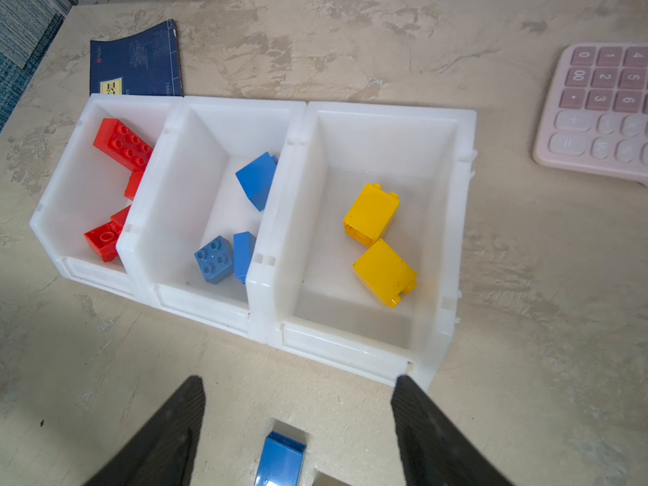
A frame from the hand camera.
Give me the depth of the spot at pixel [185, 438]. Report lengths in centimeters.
7.7 cm.
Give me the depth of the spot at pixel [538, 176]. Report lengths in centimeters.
25.7 cm.
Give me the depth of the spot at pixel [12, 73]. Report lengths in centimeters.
44.8 cm.
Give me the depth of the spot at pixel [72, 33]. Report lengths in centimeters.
44.2 cm.
